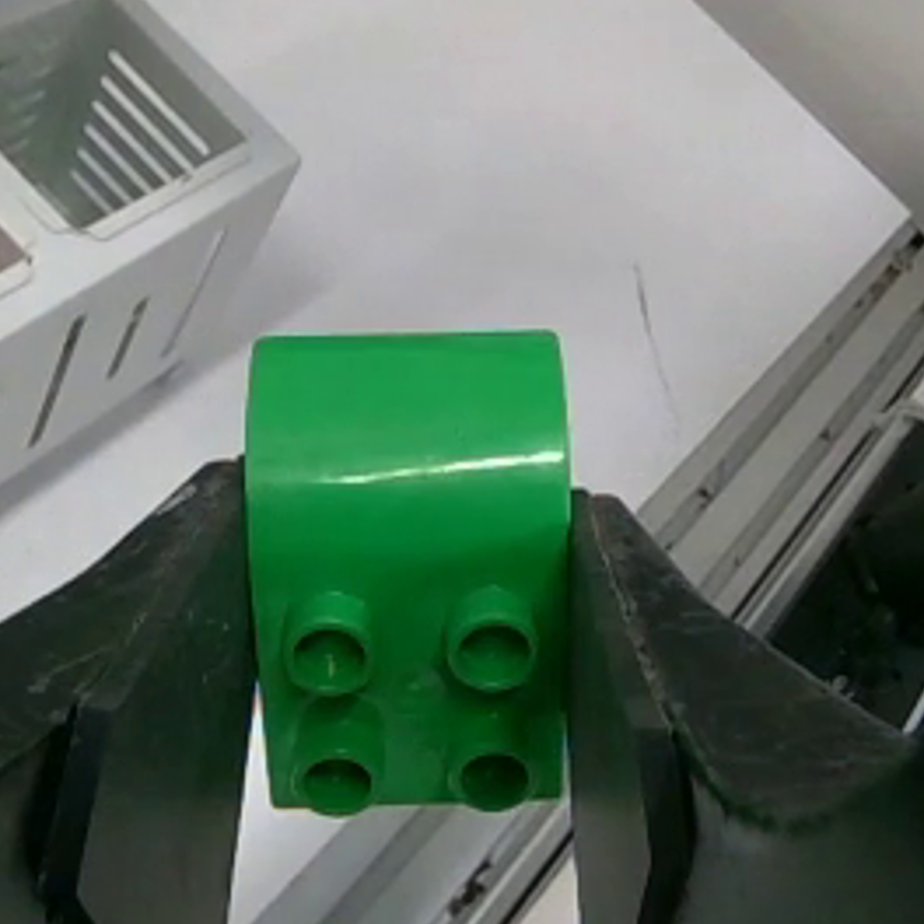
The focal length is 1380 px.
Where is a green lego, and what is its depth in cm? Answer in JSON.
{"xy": [404, 456], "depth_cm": 13.3}
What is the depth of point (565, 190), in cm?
69.9
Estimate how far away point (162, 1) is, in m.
0.646
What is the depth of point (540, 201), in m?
0.687
